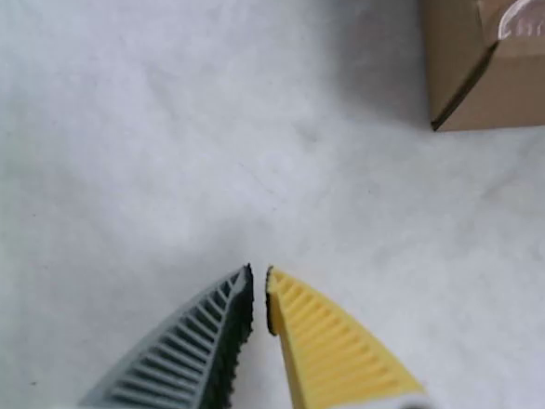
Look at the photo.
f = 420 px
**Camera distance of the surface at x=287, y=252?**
17.5 cm

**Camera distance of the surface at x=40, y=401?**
17.8 cm

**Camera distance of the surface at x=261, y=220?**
17.9 cm

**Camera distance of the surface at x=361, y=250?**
17.2 cm

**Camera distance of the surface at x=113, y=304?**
18.0 cm

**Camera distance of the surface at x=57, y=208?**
19.1 cm

